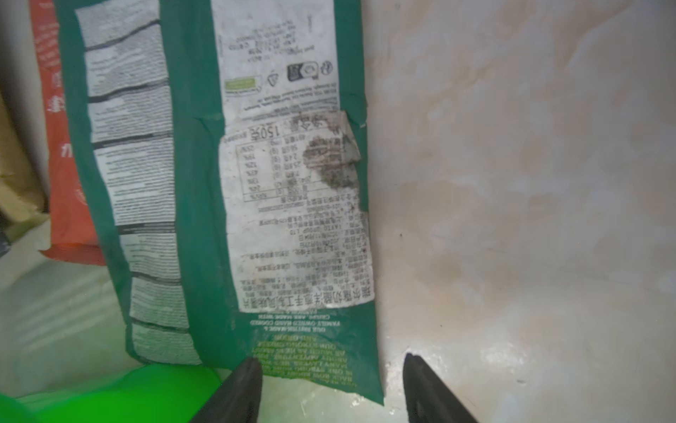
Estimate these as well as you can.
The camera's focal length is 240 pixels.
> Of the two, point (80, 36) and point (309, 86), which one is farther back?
point (80, 36)
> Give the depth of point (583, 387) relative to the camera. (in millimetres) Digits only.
105
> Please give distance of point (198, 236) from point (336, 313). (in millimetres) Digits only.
84
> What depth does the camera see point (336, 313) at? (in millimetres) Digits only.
120
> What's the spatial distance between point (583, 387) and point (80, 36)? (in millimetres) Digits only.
318
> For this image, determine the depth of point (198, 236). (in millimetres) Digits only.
128
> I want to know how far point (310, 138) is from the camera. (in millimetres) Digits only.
111
